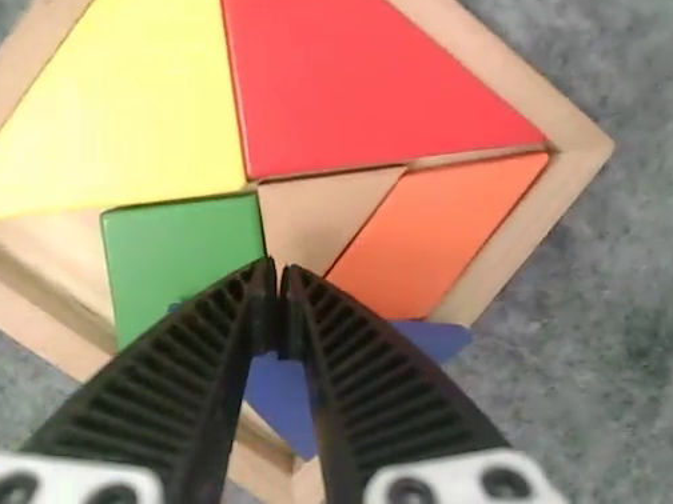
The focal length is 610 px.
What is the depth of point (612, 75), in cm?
14.7
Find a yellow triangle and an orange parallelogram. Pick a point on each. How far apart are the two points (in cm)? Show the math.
Yellow triangle: pixel (111, 118), depth ≈ 13.3 cm
Orange parallelogram: pixel (439, 223), depth ≈ 14.1 cm
Gap in the image plane ≈ 7.8 cm
Depth gap = 14.1 − 13.3 = 0.8 cm
Total distance = √(gap in the image plane² + depth gap²) = √(7.8² + 0.8²) = 7.8 cm
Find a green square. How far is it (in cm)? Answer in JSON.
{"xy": [179, 258], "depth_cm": 13.9}
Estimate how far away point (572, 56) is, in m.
0.146
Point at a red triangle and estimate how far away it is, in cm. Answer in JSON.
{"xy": [339, 63], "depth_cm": 13.4}
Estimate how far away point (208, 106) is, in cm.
13.4
